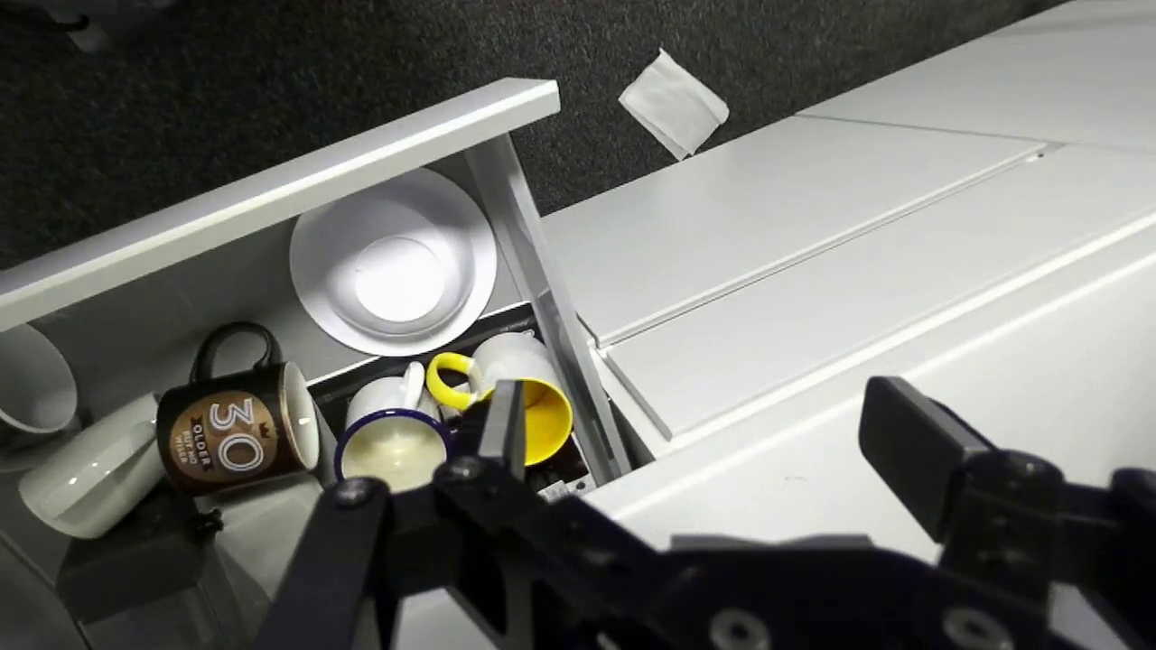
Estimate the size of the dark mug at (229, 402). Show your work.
Real size: about 12.6 cm
Opposite edges: (213, 331), (249, 483)
Size in the image = sqrt((249 - 213)^2 + (483 - 331)^2) = 156 px
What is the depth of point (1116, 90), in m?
0.822
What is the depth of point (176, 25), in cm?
99.4
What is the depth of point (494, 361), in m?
0.528
